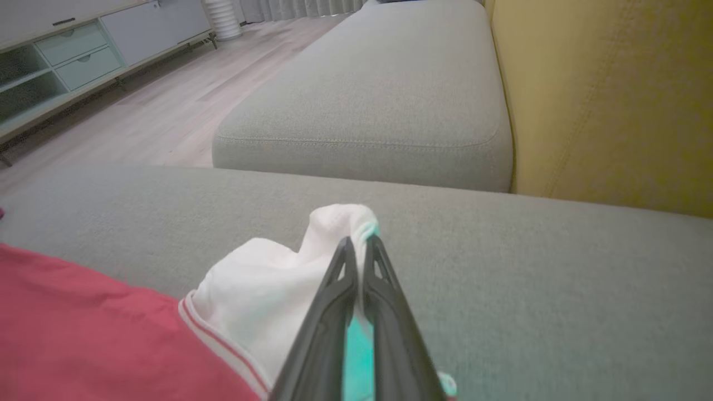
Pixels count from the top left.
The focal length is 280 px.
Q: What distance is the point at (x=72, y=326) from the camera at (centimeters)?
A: Around 18.0 cm
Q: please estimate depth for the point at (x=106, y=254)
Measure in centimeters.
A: Around 25.9 cm
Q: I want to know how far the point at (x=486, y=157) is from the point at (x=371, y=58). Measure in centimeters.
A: Around 37.4 cm
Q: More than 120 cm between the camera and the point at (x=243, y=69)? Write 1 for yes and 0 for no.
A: 1
